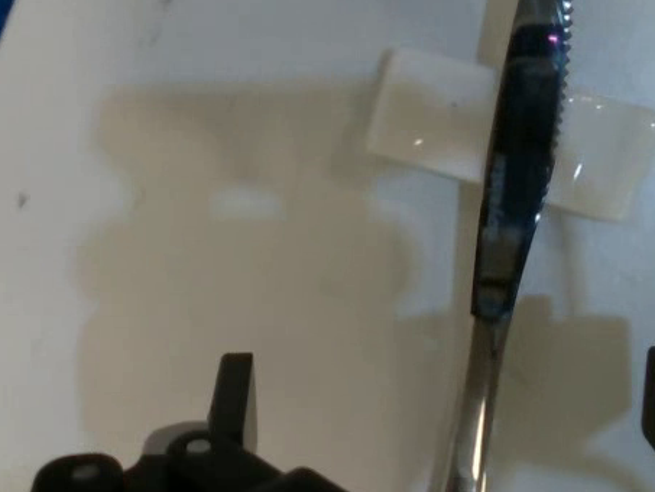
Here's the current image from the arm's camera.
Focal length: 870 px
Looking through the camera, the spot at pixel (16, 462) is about 11 in away.
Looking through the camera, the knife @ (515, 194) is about 9 in away.
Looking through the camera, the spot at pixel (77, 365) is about 11 in away.
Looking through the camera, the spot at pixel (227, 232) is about 11 in away.
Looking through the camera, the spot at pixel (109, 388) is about 11 in away.
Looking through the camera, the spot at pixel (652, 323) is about 10 in away.
